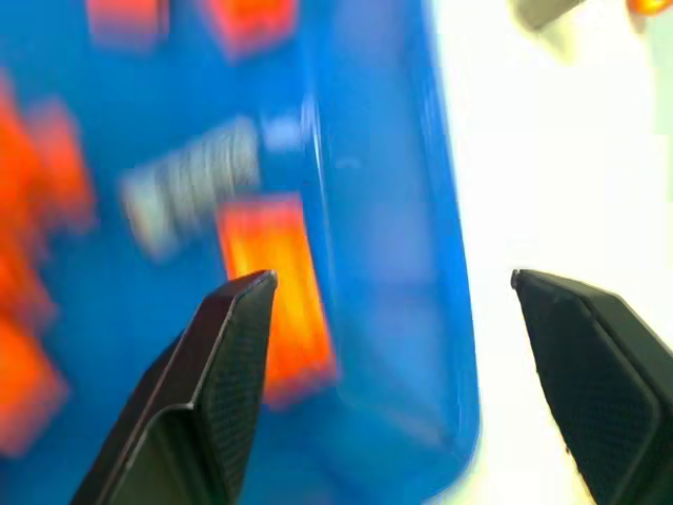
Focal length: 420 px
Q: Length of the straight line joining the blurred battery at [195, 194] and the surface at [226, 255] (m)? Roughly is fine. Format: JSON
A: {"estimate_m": 0.02}
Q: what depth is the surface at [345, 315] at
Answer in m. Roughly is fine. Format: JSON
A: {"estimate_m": 0.17}
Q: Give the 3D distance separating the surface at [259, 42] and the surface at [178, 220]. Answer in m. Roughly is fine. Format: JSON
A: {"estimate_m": 0.08}
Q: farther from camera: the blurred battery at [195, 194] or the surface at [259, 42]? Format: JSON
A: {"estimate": "surface at [259, 42]"}
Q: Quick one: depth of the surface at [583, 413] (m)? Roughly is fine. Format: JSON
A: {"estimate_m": 0.07}
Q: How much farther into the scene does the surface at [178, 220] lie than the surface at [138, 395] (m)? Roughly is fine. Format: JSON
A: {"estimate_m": 0.08}
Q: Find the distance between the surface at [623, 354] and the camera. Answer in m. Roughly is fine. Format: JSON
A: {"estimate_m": 0.06}
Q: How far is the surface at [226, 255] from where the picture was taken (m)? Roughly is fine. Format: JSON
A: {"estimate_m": 0.14}
